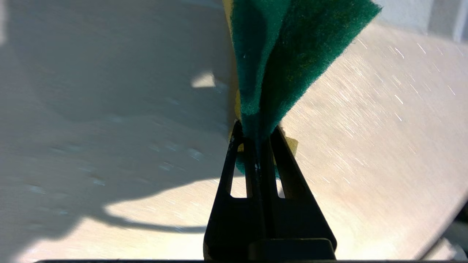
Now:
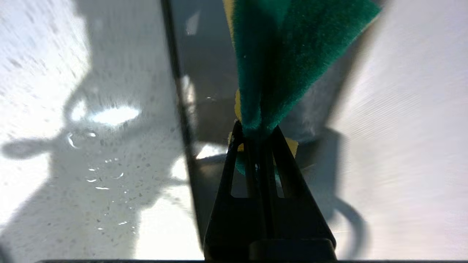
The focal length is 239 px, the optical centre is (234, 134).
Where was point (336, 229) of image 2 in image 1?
[184, 218]
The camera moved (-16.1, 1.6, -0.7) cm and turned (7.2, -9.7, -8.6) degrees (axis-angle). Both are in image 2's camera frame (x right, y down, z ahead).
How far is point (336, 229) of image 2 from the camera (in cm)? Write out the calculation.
In image 1: (184, 218)
Lens distortion: small
With the camera's turn undone = (184, 218) rotated by (-7.2, 9.7, 8.6) degrees = (209, 245)
Disparity in x = 209 - 336 = -127 px
Pixels from centre = 209 - 234 = -25 px
Depth = (focal length * move right - pixels from centre * move ahead) / disparity = (239 * (-16.1) - (-25) * (-0.7)) / (-127) = (-3847.9 - 17.5) / (-127) = -3865.4 / (-127) = 30.4 cm
